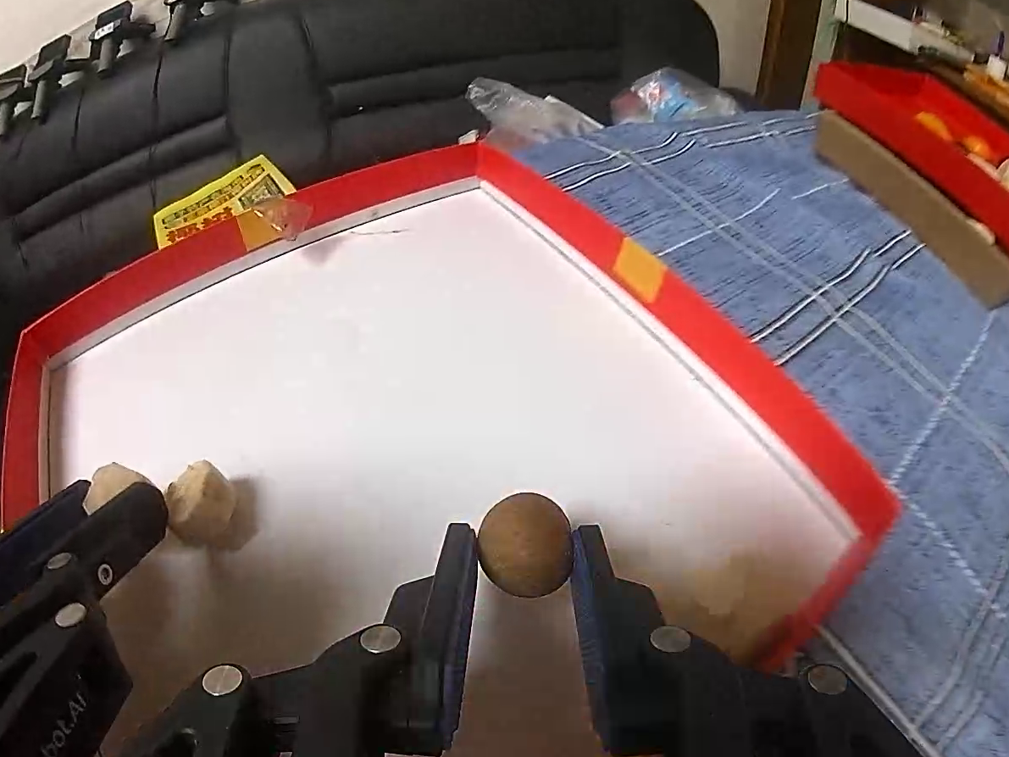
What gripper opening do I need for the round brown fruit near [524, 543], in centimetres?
~2.1 centimetres
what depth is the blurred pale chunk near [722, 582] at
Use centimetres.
~14.6 centimetres
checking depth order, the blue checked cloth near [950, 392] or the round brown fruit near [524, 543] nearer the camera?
the round brown fruit
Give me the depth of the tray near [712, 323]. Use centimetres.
~18.2 centimetres
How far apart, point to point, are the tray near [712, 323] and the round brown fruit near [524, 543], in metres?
~0.118 metres
